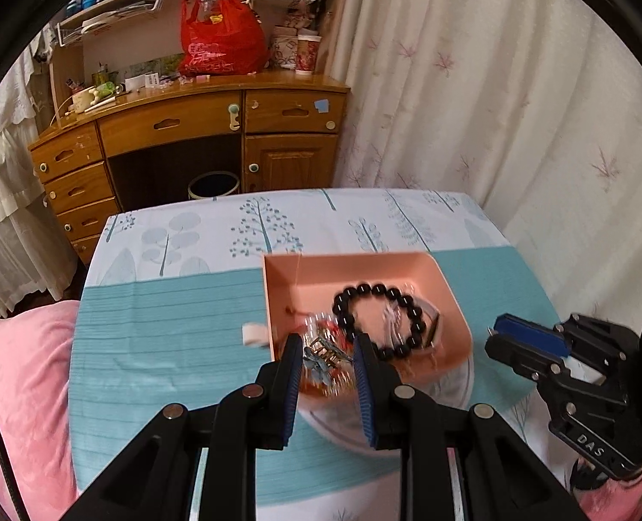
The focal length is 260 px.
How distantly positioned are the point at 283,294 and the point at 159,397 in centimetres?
15.6

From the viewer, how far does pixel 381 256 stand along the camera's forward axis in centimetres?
25.6

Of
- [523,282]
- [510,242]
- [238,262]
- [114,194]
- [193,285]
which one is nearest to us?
[193,285]

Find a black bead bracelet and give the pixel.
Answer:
(378, 292)

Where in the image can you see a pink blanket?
[21,392]

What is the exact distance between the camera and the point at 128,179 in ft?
2.609

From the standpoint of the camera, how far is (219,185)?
1.109 m

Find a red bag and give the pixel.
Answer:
(222,38)

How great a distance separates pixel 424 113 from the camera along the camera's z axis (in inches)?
20.46

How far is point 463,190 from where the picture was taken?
51.5cm

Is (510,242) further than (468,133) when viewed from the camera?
No

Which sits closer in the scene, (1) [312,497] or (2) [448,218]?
(1) [312,497]

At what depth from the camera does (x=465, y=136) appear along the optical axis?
47.5 cm

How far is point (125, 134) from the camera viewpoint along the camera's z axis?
58.6cm

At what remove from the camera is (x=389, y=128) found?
2.074 ft

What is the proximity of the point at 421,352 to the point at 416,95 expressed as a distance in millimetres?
562

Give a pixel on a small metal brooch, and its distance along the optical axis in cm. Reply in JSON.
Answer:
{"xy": [322, 358], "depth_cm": 18.8}

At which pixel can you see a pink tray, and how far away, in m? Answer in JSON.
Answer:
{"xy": [355, 264], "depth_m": 0.258}

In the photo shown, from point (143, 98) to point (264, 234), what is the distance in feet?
2.244

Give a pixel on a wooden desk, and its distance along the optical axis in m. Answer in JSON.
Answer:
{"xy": [187, 126], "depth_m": 0.665}

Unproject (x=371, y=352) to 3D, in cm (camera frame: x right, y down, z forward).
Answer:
(2.1, 3.7, 10.0)

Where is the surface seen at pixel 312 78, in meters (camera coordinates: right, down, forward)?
(-0.034, -0.659, 0.784)

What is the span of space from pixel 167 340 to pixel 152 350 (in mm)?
19
